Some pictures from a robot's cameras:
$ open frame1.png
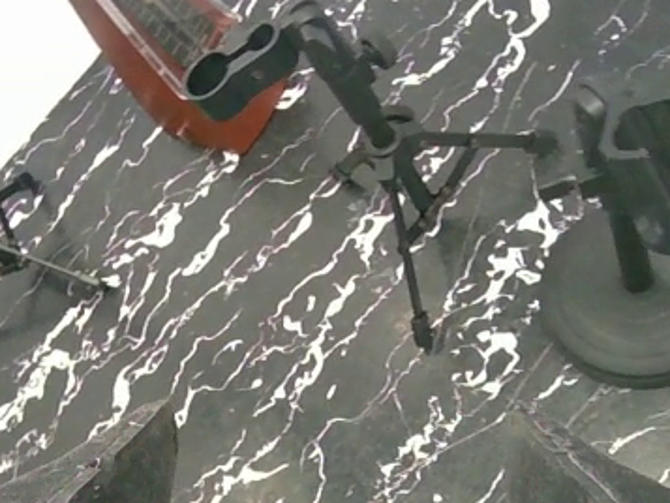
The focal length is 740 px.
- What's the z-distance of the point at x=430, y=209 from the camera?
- In this image, the depth of the point at x=430, y=209 is roughly 19.2 inches.
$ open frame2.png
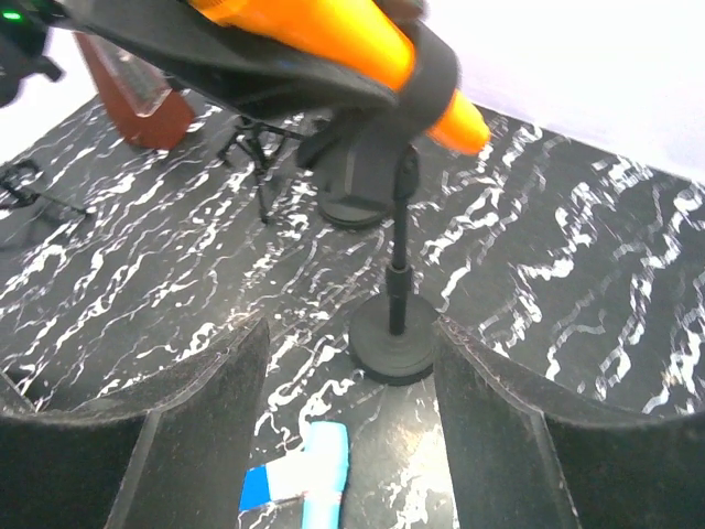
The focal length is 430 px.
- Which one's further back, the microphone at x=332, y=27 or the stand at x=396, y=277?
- Seen from the camera, of the microphone at x=332, y=27 and the stand at x=396, y=277 the further one is the stand.
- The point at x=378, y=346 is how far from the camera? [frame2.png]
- Seen from the camera, the point at x=378, y=346 lies at a depth of 18.8 inches.
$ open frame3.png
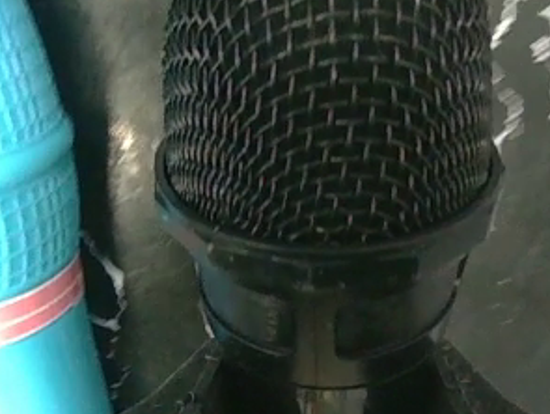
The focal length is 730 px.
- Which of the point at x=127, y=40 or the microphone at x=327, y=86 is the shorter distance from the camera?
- Between the point at x=127, y=40 and the microphone at x=327, y=86, the one that comes first in depth is the microphone at x=327, y=86.
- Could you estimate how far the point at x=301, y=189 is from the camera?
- The range from the camera to the point at x=301, y=189 is 3.6 inches.
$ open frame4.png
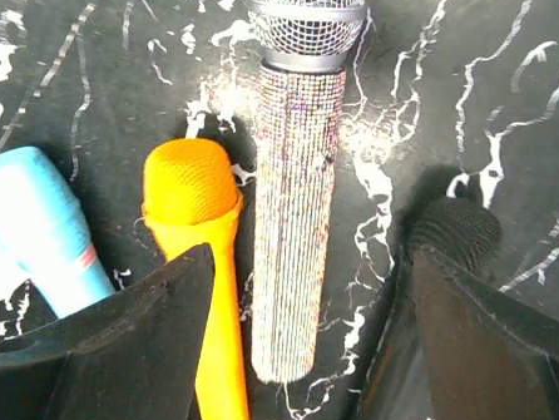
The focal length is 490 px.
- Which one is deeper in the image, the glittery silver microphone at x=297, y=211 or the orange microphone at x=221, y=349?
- Between the orange microphone at x=221, y=349 and the glittery silver microphone at x=297, y=211, the one lying at greater depth is the orange microphone.
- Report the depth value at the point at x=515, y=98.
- Measured from the camera, the point at x=515, y=98 is 9.3 inches away.
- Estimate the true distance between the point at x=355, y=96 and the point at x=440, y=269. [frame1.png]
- Between the point at x=355, y=96 and the point at x=440, y=269, the distance is 5.9 inches.
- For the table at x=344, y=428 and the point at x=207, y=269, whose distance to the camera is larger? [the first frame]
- From the camera's viewpoint, the farther of the table at x=344, y=428 and the point at x=207, y=269 is the point at x=207, y=269.
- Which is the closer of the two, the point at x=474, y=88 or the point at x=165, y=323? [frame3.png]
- Of the point at x=474, y=88 and the point at x=165, y=323, nearest the camera position is the point at x=474, y=88.
